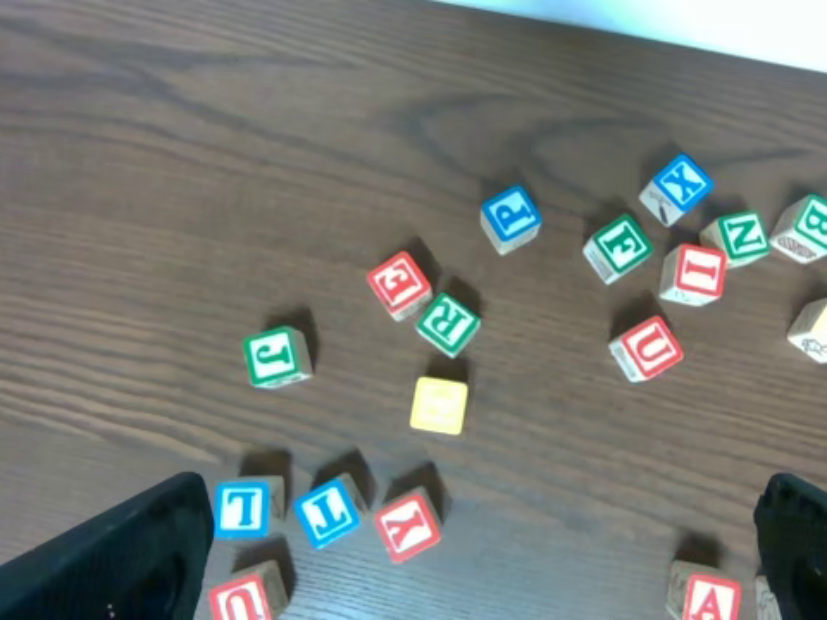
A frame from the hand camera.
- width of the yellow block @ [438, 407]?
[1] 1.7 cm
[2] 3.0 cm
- 2
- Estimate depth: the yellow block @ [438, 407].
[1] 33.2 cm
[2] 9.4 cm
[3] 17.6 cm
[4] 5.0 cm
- 1
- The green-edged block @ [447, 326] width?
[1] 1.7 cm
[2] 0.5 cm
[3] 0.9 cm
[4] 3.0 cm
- 4
